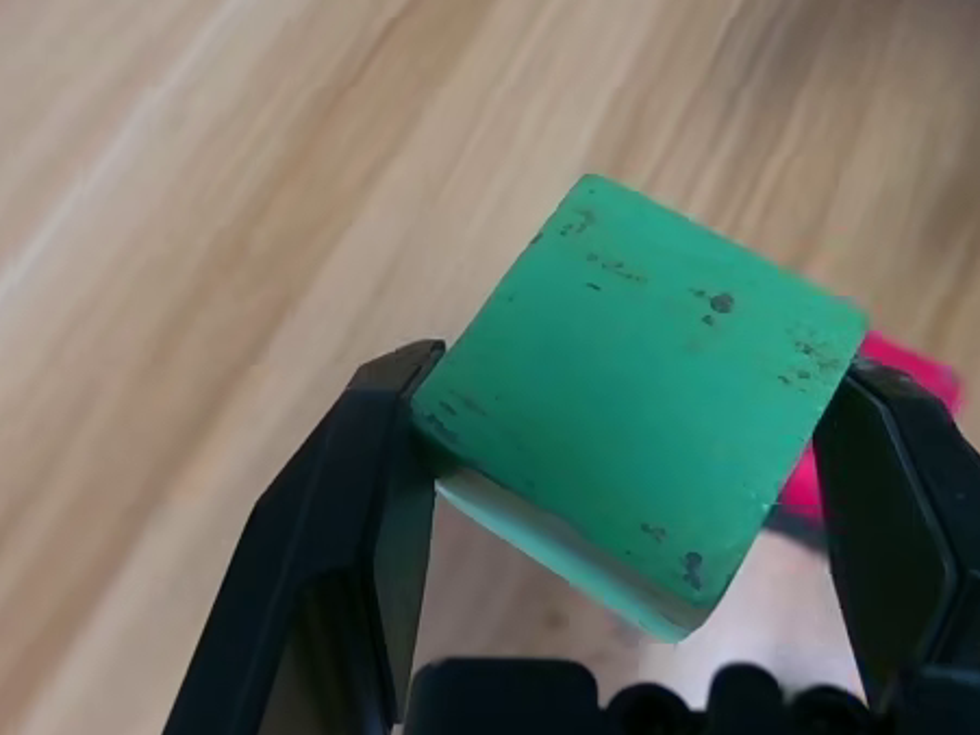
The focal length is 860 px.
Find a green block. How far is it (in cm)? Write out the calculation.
Pixel: (624, 407)
Opposite edges: (531, 555), (726, 242)
Size in the image = √((726 - 531)² + (555 - 242)²) = 369 px
Real size ≈ 4.5 cm
Distance = focal length × real size / size in the image = 860 × 4.5 / 369 = 10.5 cm
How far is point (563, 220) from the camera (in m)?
0.109
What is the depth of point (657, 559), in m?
0.089
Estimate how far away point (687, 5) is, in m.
0.318
